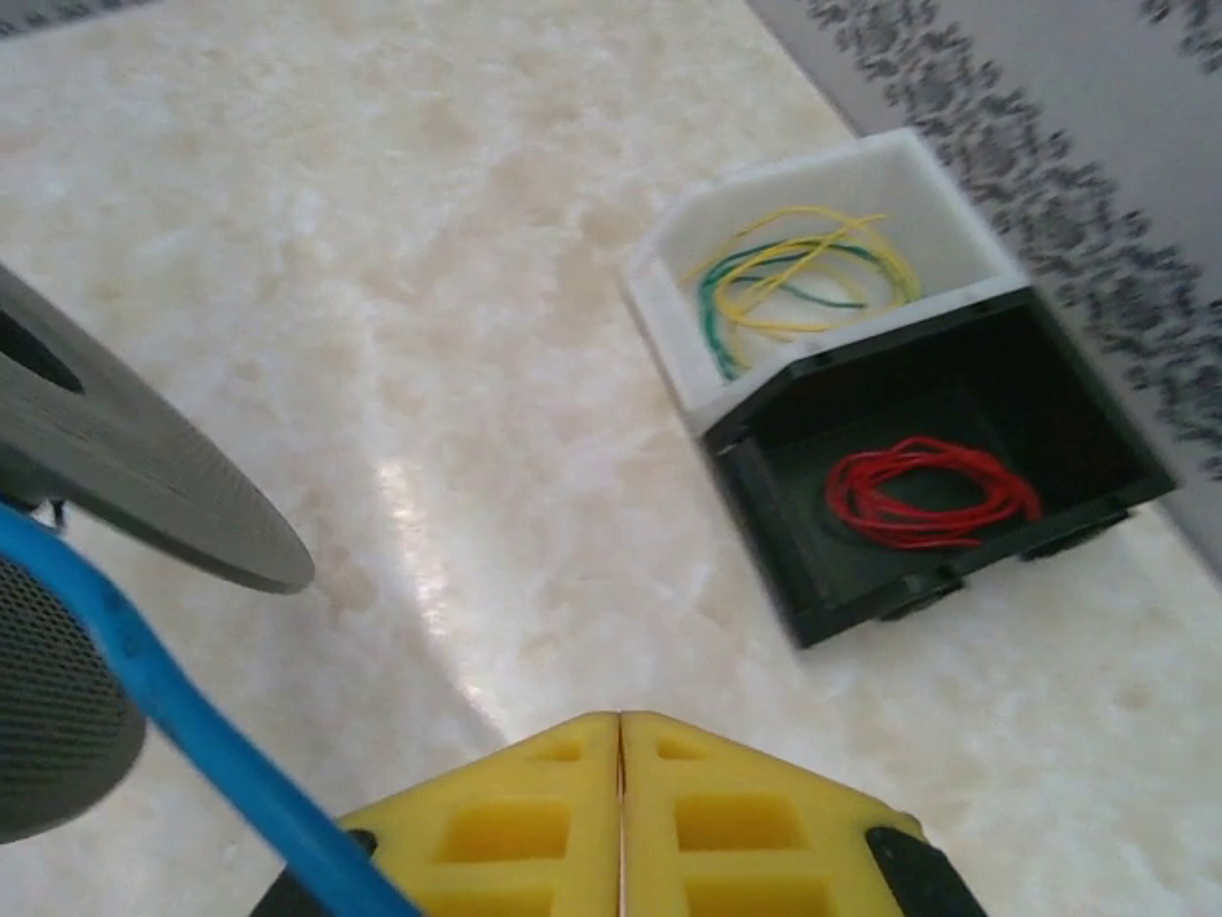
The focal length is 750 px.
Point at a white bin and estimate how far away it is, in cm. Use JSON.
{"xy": [884, 172], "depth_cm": 43.6}
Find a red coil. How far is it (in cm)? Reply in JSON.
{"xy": [881, 516], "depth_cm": 39.8}
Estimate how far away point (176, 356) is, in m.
0.446
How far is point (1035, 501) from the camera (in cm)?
40.5
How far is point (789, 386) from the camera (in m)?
0.360
